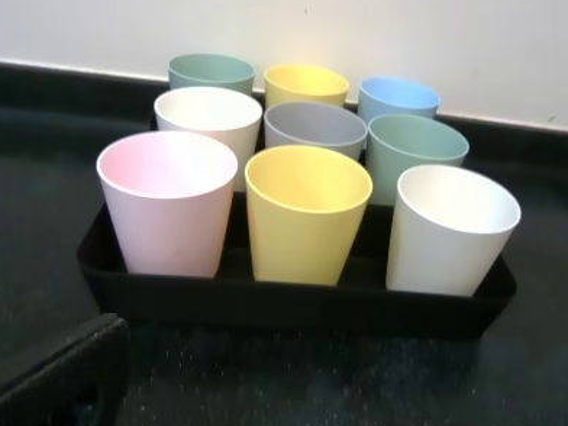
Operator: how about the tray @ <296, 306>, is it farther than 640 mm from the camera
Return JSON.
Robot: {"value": false}
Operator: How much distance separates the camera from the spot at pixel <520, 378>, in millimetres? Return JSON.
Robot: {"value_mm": 272}
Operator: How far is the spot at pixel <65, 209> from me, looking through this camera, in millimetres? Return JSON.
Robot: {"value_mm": 373}
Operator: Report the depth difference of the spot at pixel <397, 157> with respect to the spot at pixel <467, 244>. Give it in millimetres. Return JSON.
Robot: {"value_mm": 74}
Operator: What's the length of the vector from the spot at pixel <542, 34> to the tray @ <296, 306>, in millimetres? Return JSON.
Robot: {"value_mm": 380}
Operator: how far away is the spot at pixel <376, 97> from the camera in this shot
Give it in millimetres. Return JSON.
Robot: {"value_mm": 400}
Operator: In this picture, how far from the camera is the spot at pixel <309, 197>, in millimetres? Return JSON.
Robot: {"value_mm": 306}
